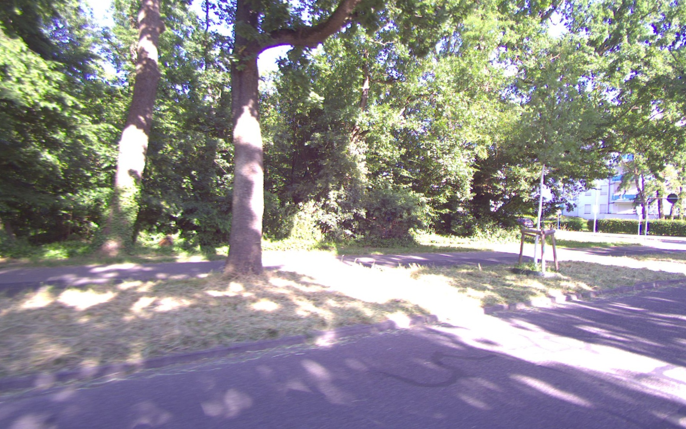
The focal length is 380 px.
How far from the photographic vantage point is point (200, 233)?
13.3 meters

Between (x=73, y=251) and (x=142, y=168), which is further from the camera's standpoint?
(x=142, y=168)

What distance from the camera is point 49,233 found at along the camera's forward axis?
43.9 feet

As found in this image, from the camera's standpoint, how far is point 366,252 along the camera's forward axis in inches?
472

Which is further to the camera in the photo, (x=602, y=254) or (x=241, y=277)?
(x=602, y=254)

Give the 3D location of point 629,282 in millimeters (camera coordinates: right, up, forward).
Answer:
(6989, -1600, 9509)

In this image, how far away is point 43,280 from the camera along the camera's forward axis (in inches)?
246

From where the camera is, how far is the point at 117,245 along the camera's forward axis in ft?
34.3

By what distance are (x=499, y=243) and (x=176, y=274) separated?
567 inches

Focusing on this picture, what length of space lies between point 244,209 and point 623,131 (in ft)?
82.4

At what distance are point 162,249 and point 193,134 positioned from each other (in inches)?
210

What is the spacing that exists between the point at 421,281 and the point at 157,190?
980 cm

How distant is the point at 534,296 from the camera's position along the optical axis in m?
7.39

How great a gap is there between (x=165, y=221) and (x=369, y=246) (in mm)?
7036

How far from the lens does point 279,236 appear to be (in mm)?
14172

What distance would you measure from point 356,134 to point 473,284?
1207 centimetres

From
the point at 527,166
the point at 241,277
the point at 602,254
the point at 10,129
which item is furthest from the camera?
the point at 527,166

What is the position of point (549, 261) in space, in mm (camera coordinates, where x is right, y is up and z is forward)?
(6129, -1341, 11531)

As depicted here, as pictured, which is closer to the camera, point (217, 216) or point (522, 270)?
point (522, 270)

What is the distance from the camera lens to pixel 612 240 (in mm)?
22796

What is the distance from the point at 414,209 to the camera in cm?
1731

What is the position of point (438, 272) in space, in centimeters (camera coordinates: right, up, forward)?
(212, -124, 856)

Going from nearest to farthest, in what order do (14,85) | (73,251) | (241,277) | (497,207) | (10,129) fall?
1. (241,277)
2. (14,85)
3. (73,251)
4. (10,129)
5. (497,207)
